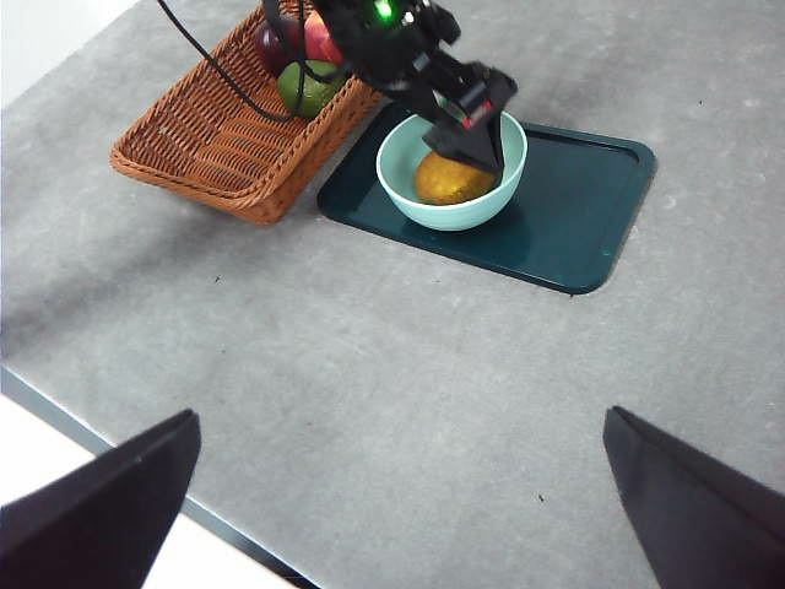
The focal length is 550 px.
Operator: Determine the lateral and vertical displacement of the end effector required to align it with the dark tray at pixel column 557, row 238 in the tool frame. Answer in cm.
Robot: Right: 12.3 cm; down: 4.7 cm
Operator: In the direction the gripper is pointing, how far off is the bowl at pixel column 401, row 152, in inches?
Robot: 14.5 in
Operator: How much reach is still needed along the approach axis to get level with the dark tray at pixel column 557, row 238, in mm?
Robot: 320 mm
